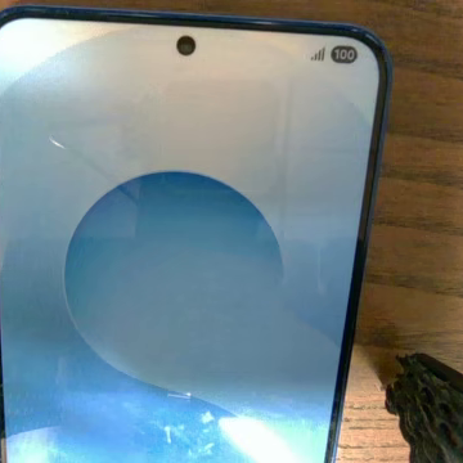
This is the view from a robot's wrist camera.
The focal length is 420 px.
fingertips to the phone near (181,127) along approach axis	1.1 cm
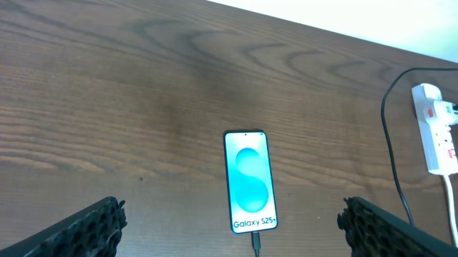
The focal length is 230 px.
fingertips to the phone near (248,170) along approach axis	23.6 cm
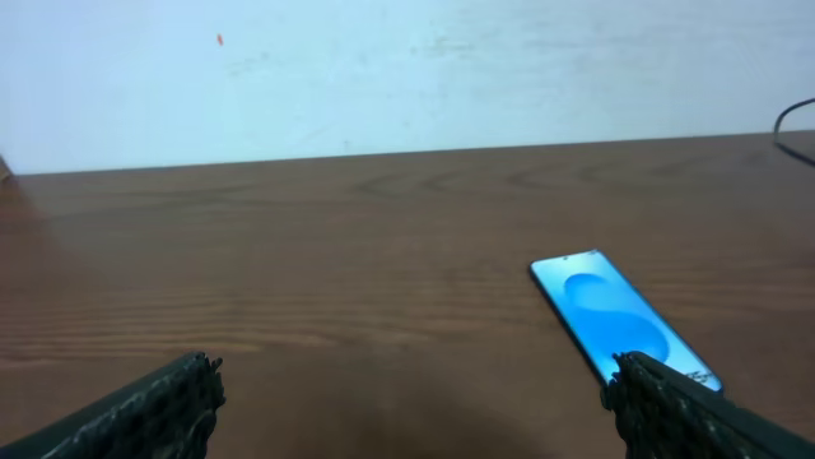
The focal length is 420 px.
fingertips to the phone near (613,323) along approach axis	18.5 cm
